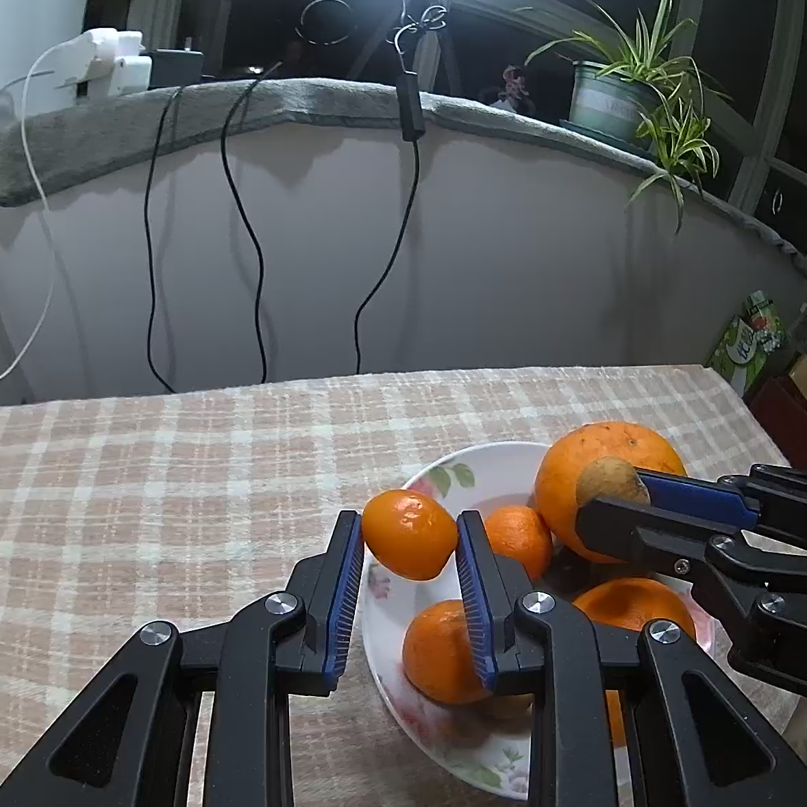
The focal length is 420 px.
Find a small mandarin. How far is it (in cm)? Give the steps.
Location: (410, 536)
Edge pixels: (366, 504), (448, 559)
Span in pixels = sqrt((448 - 366)^2 + (559 - 504)^2) = 99 px
Actual span: about 2.8 cm
Distance from the camera = focal length * actual span / span in pixels = 420 * 2.8 / 99 = 11.9 cm
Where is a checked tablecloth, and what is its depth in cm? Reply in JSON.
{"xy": [110, 508], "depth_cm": 18.3}
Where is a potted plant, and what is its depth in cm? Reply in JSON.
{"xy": [617, 97], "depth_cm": 38.3}
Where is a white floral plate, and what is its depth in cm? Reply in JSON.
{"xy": [453, 470], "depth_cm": 20.9}
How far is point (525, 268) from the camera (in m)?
0.481
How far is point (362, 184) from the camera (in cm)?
36.1
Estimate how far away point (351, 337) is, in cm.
48.5
